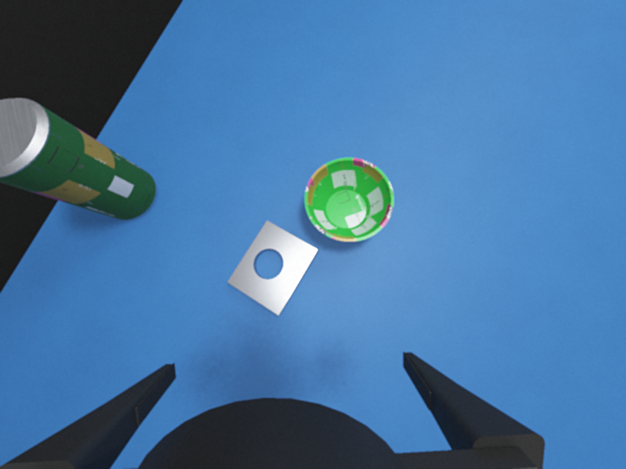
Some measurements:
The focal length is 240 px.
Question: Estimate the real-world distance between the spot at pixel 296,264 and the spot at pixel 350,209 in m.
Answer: 0.09m

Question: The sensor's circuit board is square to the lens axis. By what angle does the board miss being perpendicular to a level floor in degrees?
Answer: 78 deg

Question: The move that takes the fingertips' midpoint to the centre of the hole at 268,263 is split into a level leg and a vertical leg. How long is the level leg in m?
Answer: 0.07m

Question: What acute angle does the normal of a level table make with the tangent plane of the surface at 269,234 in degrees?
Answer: 90 deg

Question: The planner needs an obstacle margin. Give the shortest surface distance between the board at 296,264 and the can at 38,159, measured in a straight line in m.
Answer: 0.13m

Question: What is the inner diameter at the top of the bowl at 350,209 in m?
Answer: 0.08m

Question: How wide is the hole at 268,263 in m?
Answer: 0.03m

